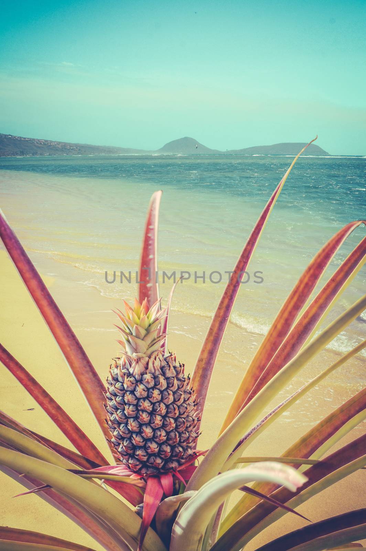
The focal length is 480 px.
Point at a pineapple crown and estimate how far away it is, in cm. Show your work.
Pixel: (141, 329)
Edges: (135, 359), (146, 299)
Apparent size = sqrt((146 - 135)^2 + (359 - 299)^2) = 61 px
Real size: about 7.3 cm
Distance = focal length * real size / apparent size = 480 * 7.3 / 61 = 57.4 cm
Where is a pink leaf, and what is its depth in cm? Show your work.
Pixel: (150, 254)
Edges: (148, 303), (156, 191)
Apparent size = sqrt((156 - 148)^2 + (303 - 191)^2) = 112 px
Real size: about 17.5 cm
Distance = focal length * real size / apparent size = 480 * 17.5 / 112 = 75.0 cm
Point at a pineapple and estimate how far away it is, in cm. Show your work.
Pixel: (150, 396)
Edges: (137, 301), (158, 472)
Apparent size = sqrt((158 - 137)^2 + (472 - 301)^2) = 172 px
Real size: about 21.4 cm
Distance = focal length * real size / apparent size = 480 * 21.4 / 172 = 59.7 cm
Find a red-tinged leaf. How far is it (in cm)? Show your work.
Pixel: (228, 301)
Edges: (195, 393), (311, 140)
Apparent size = sqrt((311 - 195)^2 + (393 - 140)^2) = 278 px
Real size: about 40.8 cm
Distance = focal length * real size / apparent size = 480 * 40.8 / 278 = 70.4 cm
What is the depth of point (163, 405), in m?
0.583
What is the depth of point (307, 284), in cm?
65.3
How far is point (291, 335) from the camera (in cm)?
63.9
